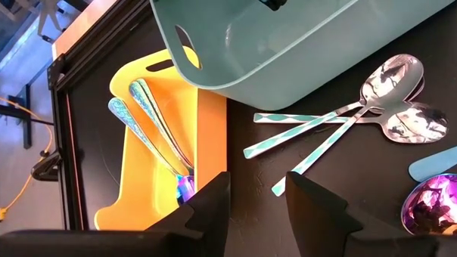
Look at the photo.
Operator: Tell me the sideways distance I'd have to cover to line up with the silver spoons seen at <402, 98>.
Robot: right by 13.5 cm
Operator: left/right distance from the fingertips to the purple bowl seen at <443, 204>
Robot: right by 13.8 cm
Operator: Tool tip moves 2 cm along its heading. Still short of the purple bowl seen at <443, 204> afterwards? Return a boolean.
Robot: true
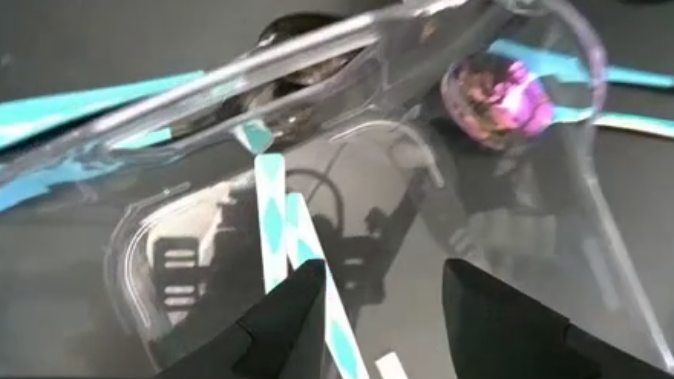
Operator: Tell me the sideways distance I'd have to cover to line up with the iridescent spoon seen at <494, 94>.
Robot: right by 5.7 cm
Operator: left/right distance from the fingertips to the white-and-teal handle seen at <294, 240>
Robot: left by 2.8 cm
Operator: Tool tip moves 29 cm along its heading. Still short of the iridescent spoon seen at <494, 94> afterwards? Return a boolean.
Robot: false
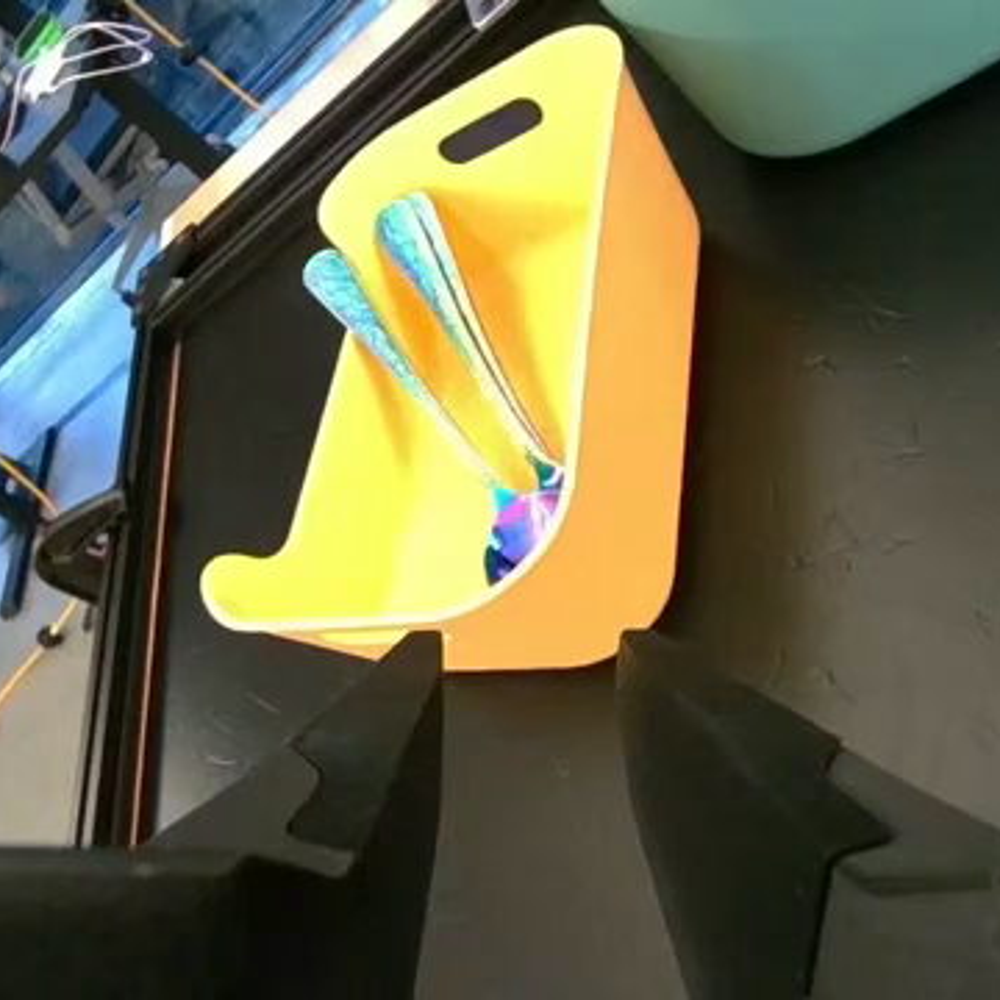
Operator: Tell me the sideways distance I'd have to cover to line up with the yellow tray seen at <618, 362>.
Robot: right by 3.4 cm
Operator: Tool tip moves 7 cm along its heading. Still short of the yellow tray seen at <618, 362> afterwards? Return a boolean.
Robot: true
